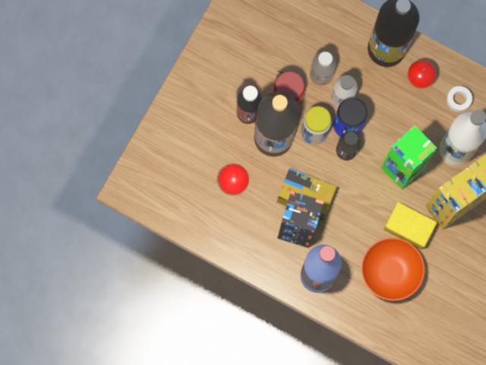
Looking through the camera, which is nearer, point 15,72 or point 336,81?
point 336,81

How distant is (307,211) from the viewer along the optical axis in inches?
131.68

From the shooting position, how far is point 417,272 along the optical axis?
3.507 m

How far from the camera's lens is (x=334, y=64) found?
3523mm

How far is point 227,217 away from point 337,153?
0.929 ft

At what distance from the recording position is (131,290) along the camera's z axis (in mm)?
4115

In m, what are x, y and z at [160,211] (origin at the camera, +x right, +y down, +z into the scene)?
(-0.182, 0.063, 3.545)

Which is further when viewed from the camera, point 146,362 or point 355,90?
point 146,362

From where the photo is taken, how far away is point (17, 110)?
4205mm

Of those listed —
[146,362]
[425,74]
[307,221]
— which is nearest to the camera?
[307,221]

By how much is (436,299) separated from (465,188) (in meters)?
0.293

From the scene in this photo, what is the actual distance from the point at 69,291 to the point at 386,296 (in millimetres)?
978

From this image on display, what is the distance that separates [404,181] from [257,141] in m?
0.334

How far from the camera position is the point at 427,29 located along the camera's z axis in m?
4.277

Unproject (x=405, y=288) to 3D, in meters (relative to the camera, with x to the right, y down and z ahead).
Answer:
(0.356, 0.232, 3.507)

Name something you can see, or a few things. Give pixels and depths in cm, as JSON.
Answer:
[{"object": "box", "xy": [306, 188], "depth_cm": 348.8}, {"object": "sponge", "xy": [410, 226], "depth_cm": 351.1}]

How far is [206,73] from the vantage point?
3612 mm

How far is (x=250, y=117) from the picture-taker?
3534mm
